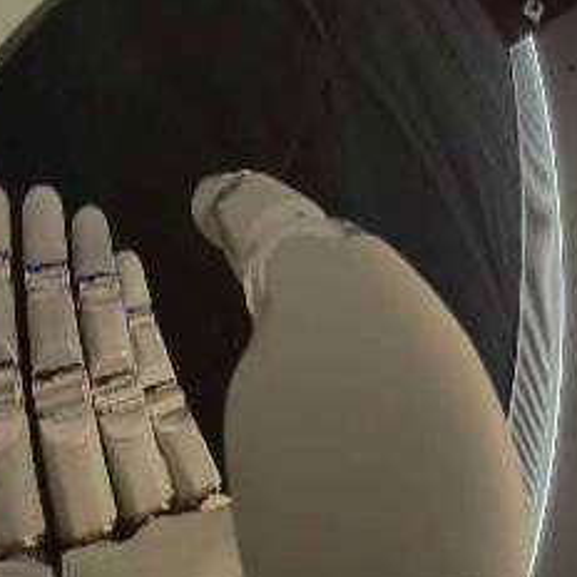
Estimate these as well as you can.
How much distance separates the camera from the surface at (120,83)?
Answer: Approx. 20.2 cm.
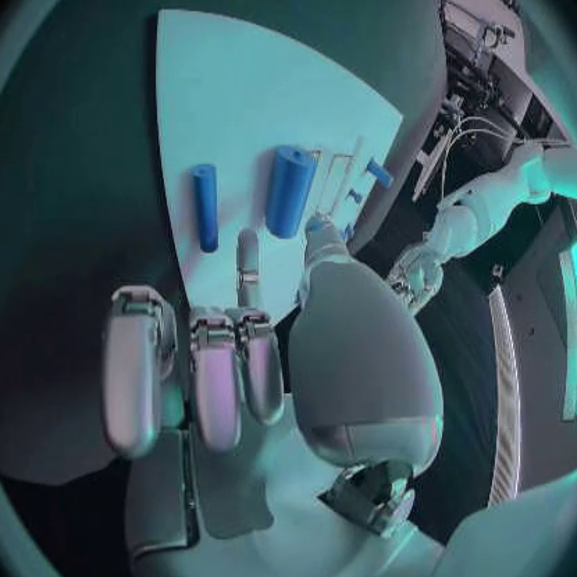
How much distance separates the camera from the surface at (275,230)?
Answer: Approx. 15.9 cm.
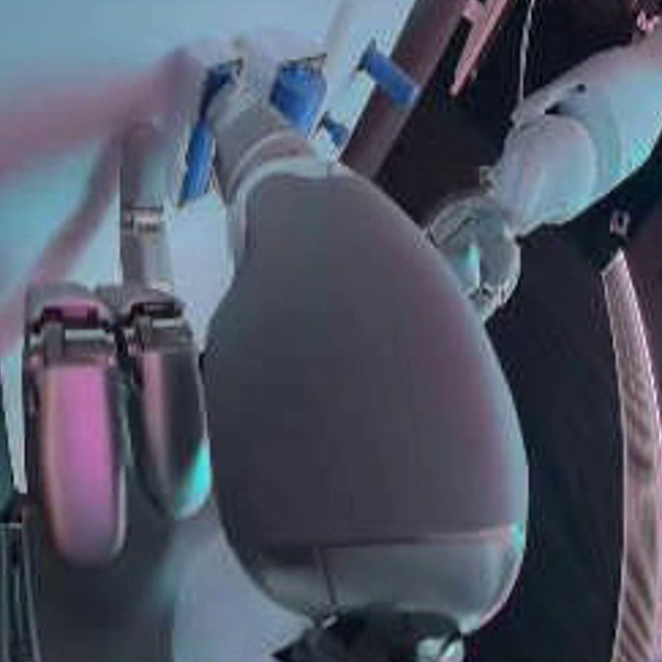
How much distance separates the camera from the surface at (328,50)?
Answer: Approx. 19.1 cm.
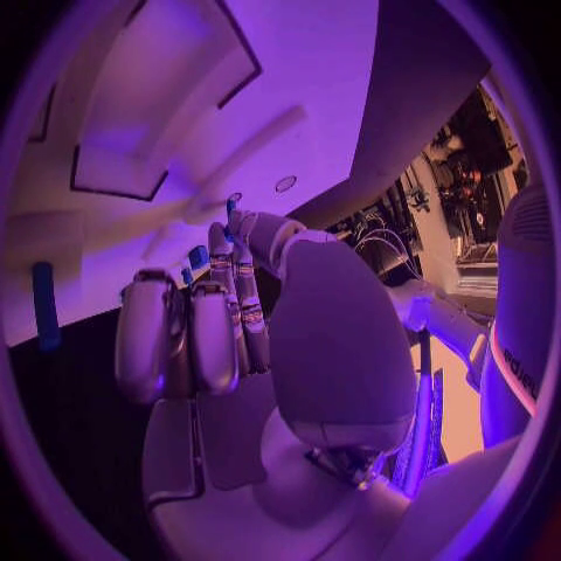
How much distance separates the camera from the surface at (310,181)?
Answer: Approx. 17.0 cm.
